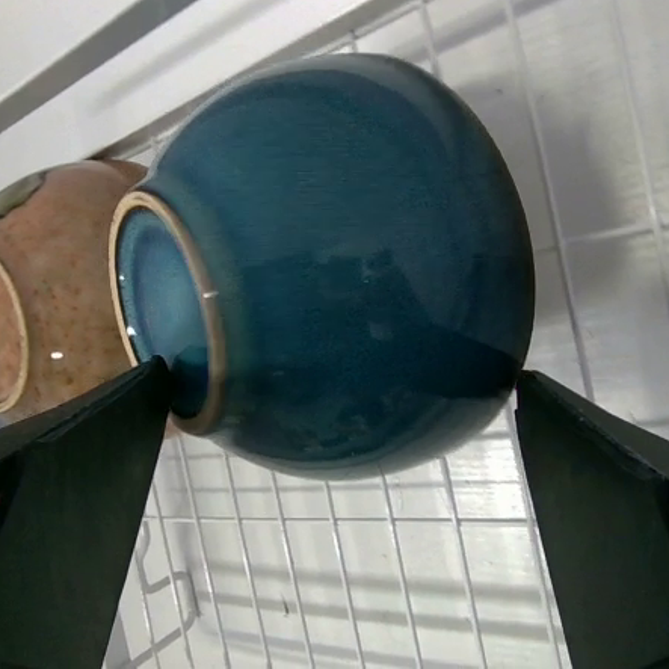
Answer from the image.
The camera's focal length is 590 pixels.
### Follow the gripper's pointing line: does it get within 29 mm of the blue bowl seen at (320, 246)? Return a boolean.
false

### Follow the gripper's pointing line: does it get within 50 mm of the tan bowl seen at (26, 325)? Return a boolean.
false

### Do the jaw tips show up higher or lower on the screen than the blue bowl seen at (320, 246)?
lower

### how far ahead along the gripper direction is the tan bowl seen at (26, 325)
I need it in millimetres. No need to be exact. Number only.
43

